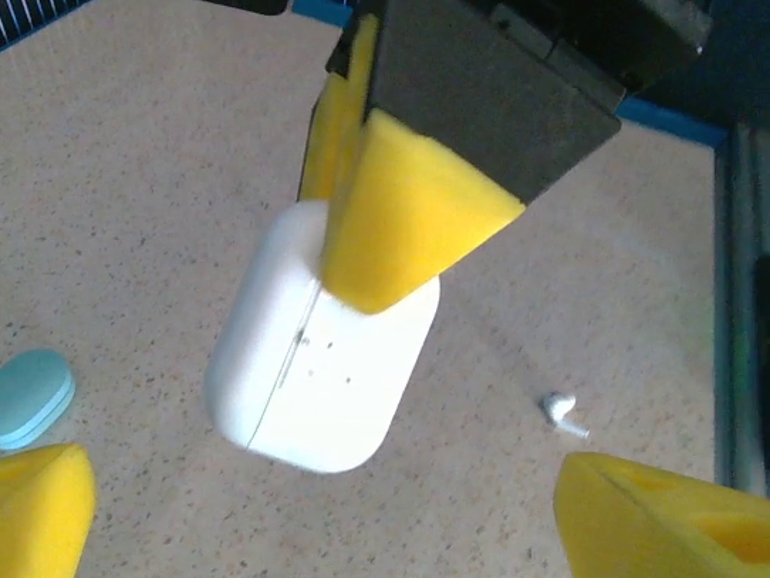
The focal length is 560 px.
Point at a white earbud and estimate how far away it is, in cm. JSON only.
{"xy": [557, 405], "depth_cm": 35.2}
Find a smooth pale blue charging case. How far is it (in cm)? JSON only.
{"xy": [29, 392], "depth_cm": 31.1}
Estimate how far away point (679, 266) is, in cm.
45.4
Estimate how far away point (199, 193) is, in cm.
45.9
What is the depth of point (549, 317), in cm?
40.9
